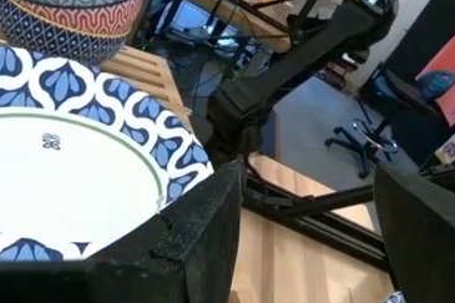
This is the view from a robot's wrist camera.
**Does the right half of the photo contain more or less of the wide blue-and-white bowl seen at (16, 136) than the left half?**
Less

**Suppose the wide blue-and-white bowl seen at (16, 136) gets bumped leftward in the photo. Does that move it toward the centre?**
No

